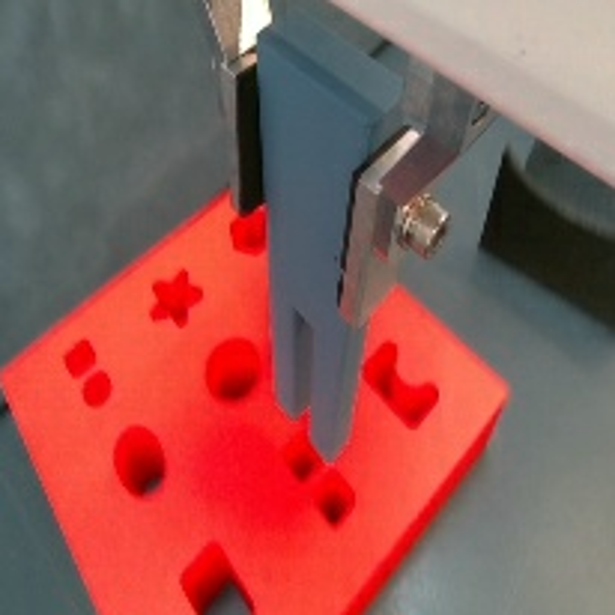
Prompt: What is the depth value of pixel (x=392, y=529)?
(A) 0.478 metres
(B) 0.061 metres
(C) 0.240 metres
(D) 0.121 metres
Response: (C) 0.240 metres

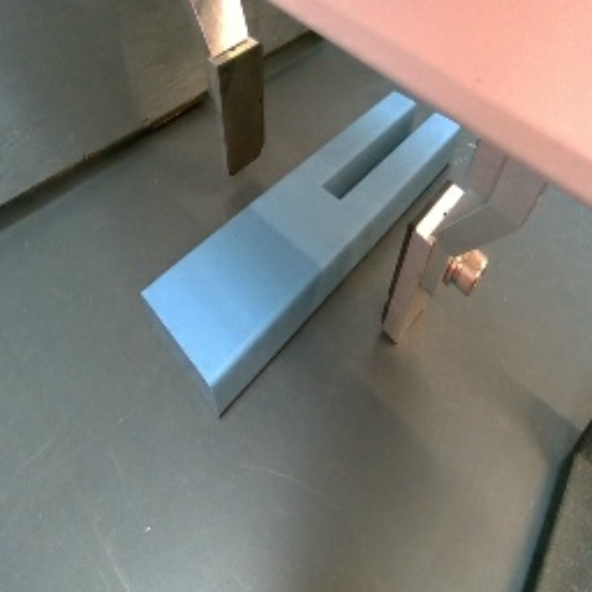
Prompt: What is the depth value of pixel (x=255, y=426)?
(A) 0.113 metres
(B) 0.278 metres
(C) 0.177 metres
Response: (A) 0.113 metres

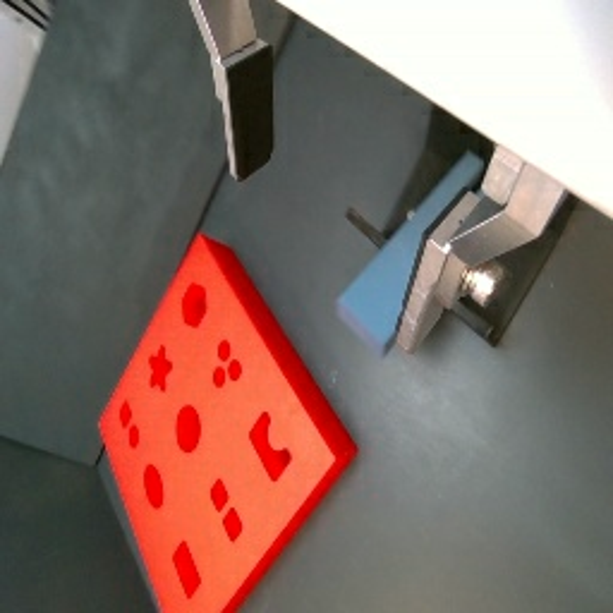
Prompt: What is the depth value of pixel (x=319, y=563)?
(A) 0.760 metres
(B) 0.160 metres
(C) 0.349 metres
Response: (C) 0.349 metres

